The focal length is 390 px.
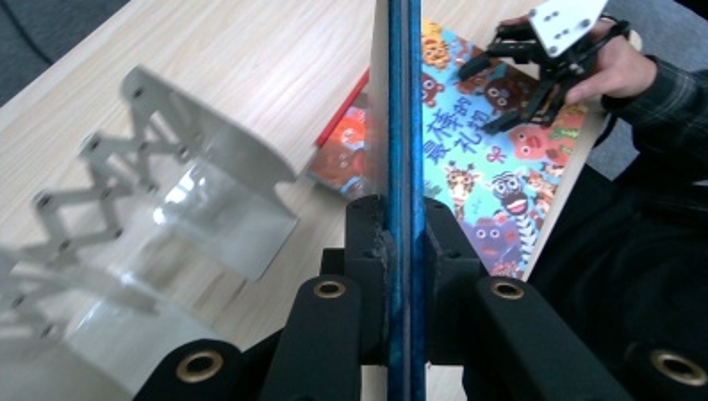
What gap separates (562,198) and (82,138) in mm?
573

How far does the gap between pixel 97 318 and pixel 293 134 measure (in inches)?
10.99

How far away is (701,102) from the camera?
43.7cm

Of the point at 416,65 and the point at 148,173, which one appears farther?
the point at 148,173

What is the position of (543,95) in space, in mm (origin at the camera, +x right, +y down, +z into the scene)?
(202, -113, 409)

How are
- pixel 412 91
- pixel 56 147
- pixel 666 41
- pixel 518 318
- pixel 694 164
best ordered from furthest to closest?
pixel 666 41 → pixel 694 164 → pixel 56 147 → pixel 412 91 → pixel 518 318

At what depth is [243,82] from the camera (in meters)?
0.478

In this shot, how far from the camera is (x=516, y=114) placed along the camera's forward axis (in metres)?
0.418

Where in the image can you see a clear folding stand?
(161, 220)

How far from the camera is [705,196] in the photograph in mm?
518

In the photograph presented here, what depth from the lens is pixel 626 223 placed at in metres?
0.540

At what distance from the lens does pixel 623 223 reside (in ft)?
1.775

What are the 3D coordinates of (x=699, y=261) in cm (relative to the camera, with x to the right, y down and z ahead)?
(39.1, 6.9, 42.8)

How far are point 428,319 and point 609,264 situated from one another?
513 millimetres

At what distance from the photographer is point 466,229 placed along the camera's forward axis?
41.7cm

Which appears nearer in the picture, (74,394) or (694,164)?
(74,394)

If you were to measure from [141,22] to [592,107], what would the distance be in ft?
1.971

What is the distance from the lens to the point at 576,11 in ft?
1.145
